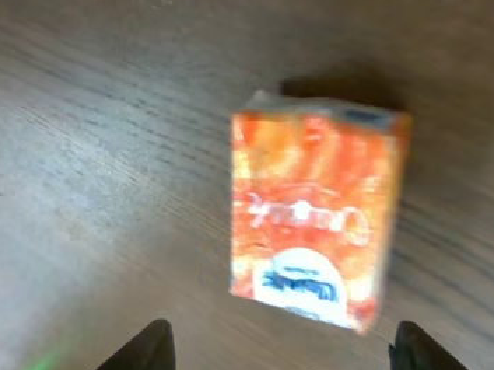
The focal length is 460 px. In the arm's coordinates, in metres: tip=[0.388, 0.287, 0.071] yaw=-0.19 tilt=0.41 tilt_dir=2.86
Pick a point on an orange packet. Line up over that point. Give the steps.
Orange packet: at (319, 149)
Spot straight below the gripper: (349, 232)
Gap right in the picture ≈ -0.010 m
Gap up in the picture ≈ 0.026 m
Picture right, in the arm's axes = (cos(yaw), sin(yaw)) = (cos(-0.19), sin(-0.19)) = (0.982, -0.189)
Picture up, in the arm's axes = (-sin(yaw), cos(yaw)) = (0.189, 0.982)
Move = gap right × picture right + gap up × picture up = -0.010 × (0.982, -0.189) + 0.026 × (0.189, 0.982) = (-0.005, 0.027) m
Target = tip + move = (0.388, 0.287) + (-0.005, 0.027) = (0.383, 0.314) m
Distance to move = √((-0.005)² + 0.027²) = 0.027 m
Lined up before the move (within 0.02 m)? 0.027 ≥ 0.02, so no
